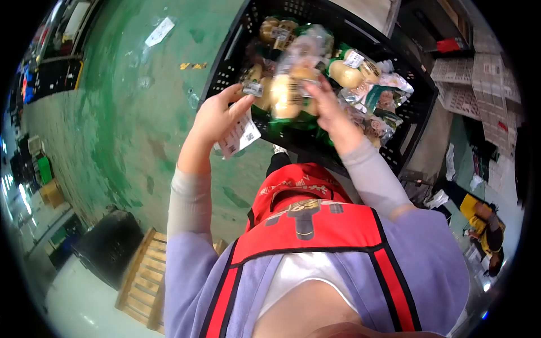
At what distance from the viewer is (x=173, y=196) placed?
0.283 m

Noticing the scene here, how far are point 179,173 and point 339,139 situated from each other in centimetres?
31.6

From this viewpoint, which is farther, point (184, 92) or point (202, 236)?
point (184, 92)

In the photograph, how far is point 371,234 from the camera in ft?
0.614

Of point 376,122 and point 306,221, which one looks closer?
point 306,221

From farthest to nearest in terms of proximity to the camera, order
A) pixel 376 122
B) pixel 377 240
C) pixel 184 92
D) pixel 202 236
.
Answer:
1. pixel 184 92
2. pixel 376 122
3. pixel 202 236
4. pixel 377 240

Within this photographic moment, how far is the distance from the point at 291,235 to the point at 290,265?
0.042 meters

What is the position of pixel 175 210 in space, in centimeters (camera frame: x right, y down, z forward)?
(-16.1, 8.1, 28.2)

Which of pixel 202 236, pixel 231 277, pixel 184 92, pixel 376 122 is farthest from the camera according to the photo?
pixel 184 92

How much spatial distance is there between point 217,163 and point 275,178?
0.699 m

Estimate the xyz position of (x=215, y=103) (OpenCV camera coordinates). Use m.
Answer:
(-0.080, -0.105, 0.268)

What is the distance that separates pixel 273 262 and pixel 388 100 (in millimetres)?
502

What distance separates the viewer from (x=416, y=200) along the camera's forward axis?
3.549ft

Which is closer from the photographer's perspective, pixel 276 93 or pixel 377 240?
pixel 377 240

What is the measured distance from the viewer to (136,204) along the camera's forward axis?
1590 mm

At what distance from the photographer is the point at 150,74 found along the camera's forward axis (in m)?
1.047

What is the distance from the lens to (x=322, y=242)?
0.654 ft

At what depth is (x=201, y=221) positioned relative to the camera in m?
0.304

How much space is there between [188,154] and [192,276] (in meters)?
0.194

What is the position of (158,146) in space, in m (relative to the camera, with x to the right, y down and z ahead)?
(-0.910, -0.175, 1.297)

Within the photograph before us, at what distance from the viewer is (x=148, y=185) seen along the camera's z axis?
146.1cm

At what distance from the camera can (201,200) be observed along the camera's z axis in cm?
29.6

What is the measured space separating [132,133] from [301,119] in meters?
1.593
